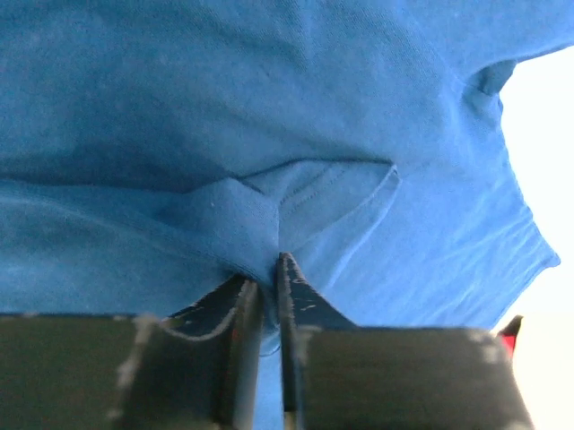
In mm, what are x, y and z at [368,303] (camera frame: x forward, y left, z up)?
(270, -63, -66)

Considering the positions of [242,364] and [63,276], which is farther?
[63,276]

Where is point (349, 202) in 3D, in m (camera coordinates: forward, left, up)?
(0.186, -0.034, 0.008)

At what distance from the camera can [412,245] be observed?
0.850ft

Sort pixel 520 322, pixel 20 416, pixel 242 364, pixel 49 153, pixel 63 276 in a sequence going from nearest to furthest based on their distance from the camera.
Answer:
1. pixel 20 416
2. pixel 242 364
3. pixel 49 153
4. pixel 63 276
5. pixel 520 322

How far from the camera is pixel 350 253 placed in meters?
0.21

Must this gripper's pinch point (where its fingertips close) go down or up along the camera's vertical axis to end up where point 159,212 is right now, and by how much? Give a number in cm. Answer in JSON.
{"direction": "up", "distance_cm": 1.9}

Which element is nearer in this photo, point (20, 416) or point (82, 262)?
point (20, 416)

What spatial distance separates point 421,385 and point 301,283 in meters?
0.08

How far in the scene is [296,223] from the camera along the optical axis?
0.583 ft

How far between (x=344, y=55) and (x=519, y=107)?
0.17 m

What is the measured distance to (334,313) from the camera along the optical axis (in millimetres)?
84

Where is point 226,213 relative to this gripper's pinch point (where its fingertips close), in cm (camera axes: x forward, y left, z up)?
(-0.1, 1.9, 1.9)

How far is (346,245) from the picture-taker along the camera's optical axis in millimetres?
205

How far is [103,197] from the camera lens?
12.7 cm

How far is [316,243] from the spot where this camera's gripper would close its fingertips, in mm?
48

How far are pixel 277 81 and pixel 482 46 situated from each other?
103mm

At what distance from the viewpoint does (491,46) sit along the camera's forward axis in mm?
164

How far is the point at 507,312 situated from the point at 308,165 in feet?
1.56

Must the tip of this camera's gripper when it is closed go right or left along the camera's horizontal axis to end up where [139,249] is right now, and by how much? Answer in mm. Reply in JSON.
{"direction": "left", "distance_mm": 53}

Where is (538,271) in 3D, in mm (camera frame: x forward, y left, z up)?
(461, -336, -73)

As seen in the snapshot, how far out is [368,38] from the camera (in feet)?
0.47

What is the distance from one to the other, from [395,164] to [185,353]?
0.573 feet

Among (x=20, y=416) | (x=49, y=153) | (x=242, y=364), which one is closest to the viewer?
(x=20, y=416)

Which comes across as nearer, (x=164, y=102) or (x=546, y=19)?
(x=164, y=102)

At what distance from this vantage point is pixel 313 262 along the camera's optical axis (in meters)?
0.20

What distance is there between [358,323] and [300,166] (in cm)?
16.5
